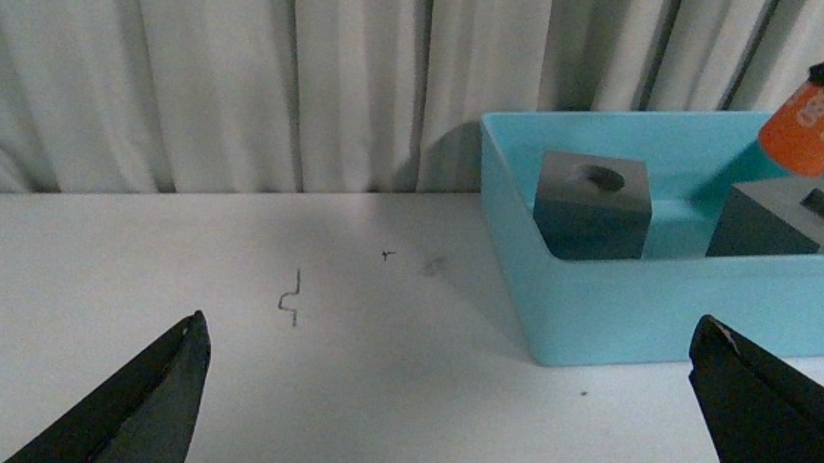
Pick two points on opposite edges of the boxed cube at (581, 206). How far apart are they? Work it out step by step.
Actual size: about 8.6 cm
Opposite edges: (536, 201), (651, 216)
Size in pixels = sqrt((651 - 536)^2 + (216 - 201)^2) = 116 px
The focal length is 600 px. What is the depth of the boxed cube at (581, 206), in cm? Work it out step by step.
Depth = focal length * actual size / size in pixels = 600 * 8.6 / 116 = 44.5 cm
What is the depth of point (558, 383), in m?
0.418
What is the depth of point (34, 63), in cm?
52.2
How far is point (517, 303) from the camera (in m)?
0.477
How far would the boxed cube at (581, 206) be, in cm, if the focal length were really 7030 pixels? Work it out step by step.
Depth = focal length * actual size / size in pixels = 7030 * 8.6 / 116 = 521.2 cm
